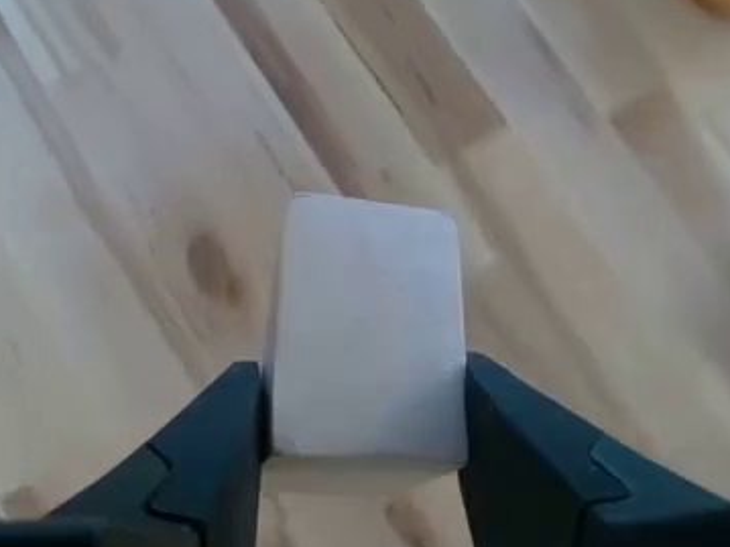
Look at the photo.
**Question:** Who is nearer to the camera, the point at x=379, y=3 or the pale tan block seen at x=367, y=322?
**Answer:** The pale tan block seen at x=367, y=322

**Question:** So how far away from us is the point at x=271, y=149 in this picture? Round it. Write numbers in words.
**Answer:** Twenty-nine centimetres

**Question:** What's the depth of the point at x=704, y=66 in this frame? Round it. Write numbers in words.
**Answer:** Thirty-five centimetres

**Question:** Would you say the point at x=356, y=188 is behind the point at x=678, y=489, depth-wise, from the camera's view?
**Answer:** Yep

